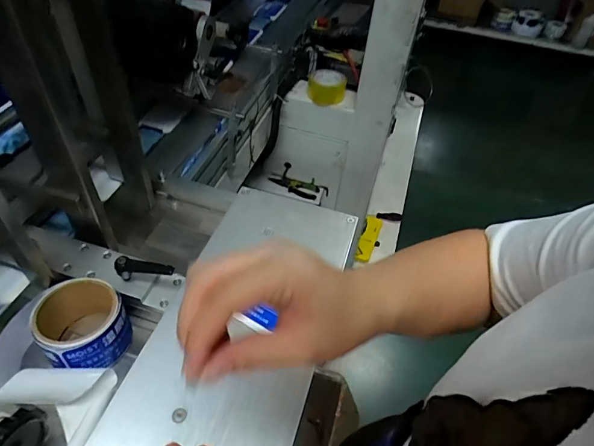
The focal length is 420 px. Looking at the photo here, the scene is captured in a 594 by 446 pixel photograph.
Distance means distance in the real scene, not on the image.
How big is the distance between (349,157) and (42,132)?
819 millimetres

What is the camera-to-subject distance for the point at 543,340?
240 millimetres

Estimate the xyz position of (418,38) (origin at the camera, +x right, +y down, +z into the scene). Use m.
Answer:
(0.587, -0.885, 1.997)

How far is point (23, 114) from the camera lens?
1.371 ft

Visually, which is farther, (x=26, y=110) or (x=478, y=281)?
(x=26, y=110)

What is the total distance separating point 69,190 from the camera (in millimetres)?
486

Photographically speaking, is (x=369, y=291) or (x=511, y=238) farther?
(x=511, y=238)

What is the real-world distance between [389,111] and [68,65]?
0.708m

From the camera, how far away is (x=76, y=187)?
18.85 inches

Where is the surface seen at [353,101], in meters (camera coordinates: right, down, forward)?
(0.145, -0.309, 1.057)

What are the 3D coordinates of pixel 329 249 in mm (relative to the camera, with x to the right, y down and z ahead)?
(45, 36, 575)

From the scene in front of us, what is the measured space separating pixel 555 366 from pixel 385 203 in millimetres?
1580

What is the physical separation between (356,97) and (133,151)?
0.638 meters

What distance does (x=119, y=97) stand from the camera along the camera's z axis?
52.4 cm

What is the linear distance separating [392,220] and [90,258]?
4.325ft

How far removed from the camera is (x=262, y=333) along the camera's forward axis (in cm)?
22.0

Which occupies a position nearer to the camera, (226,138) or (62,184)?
(62,184)

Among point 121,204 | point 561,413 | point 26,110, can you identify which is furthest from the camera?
point 121,204

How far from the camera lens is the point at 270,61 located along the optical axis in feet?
3.026

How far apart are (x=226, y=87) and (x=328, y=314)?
0.748 meters

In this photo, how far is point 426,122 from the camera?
2.346 meters

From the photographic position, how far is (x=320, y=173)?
47.72 inches

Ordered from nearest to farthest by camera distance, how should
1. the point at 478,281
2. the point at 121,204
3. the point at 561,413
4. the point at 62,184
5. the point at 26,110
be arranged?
the point at 561,413 < the point at 478,281 < the point at 26,110 < the point at 62,184 < the point at 121,204
